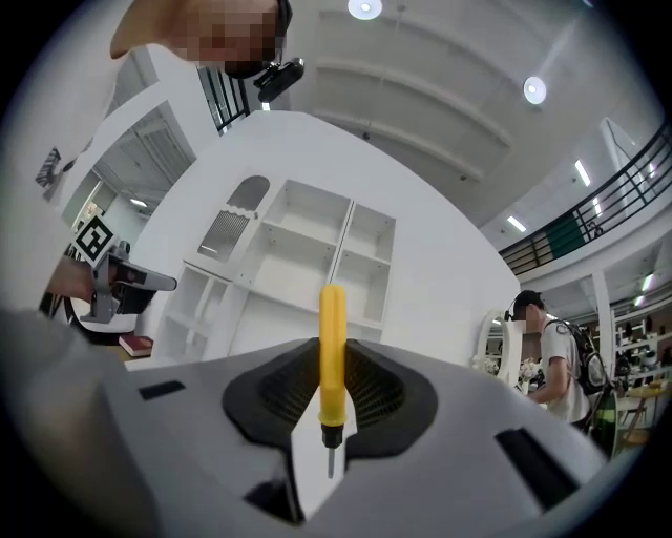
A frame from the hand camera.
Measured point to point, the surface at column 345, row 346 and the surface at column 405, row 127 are 527cm apart.
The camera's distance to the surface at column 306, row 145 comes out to 134cm.
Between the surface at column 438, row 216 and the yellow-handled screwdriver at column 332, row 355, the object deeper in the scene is the surface at column 438, row 216.
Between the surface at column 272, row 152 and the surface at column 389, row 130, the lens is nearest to the surface at column 272, row 152.
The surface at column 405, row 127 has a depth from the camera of 330cm.
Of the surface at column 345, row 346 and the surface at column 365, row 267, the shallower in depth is the surface at column 345, row 346.
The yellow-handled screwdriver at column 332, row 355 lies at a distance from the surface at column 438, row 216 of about 160cm.
